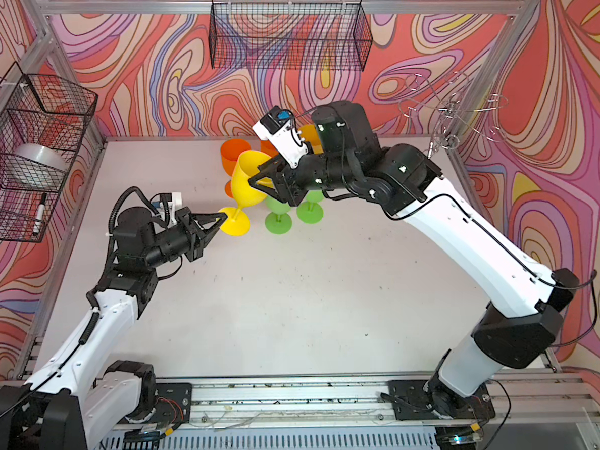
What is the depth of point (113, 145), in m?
1.25
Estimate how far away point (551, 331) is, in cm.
39.7
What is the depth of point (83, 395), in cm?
44.4
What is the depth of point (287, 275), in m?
0.93
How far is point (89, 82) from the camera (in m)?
1.11
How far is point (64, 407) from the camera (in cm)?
39.9
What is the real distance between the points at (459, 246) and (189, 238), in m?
0.45
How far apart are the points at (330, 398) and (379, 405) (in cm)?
10.1
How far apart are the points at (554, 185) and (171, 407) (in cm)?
95.7
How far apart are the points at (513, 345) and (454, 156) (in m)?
0.93
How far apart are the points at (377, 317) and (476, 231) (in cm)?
50.6
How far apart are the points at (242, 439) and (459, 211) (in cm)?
59.8
